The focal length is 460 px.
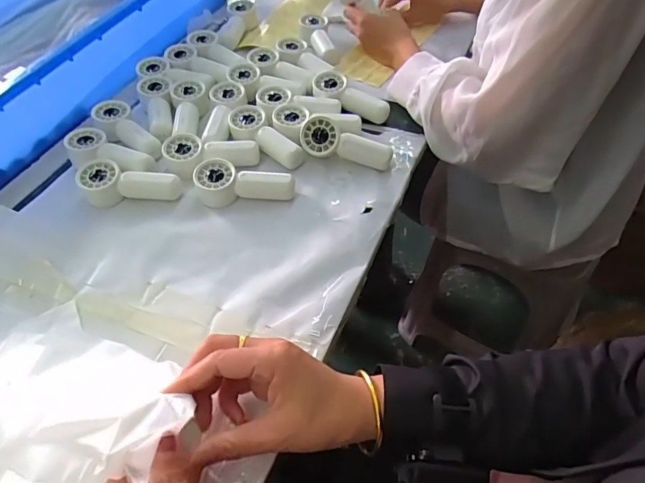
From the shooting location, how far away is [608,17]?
41.7 centimetres

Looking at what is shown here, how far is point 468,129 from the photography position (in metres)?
0.522

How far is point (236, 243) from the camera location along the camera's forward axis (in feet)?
1.581

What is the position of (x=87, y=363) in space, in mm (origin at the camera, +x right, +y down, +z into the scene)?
(-203, 106, 394)

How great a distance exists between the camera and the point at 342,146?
545 mm

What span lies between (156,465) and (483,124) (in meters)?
0.448

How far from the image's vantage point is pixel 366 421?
0.336m

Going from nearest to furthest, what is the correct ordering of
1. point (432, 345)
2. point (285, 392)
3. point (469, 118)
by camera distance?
point (285, 392)
point (469, 118)
point (432, 345)

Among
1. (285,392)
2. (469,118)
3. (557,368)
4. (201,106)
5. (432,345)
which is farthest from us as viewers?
(432,345)

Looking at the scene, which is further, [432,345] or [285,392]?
[432,345]

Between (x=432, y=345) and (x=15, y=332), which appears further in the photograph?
(x=432, y=345)

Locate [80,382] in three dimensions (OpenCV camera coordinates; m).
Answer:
(-0.201, 0.117, 0.379)

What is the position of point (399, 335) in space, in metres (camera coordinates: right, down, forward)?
(0.204, 0.250, 1.213)

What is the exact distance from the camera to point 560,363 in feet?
1.192

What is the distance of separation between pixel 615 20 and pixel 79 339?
0.570 meters

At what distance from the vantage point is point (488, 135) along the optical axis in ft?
1.681

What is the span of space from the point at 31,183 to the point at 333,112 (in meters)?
0.382

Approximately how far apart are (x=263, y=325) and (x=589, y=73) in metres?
0.407

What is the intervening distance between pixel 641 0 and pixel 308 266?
15.35 inches

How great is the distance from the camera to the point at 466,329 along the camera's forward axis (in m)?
1.094

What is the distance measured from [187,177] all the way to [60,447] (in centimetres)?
31.5

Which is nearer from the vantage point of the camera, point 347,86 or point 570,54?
point 570,54

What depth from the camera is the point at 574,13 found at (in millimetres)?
416
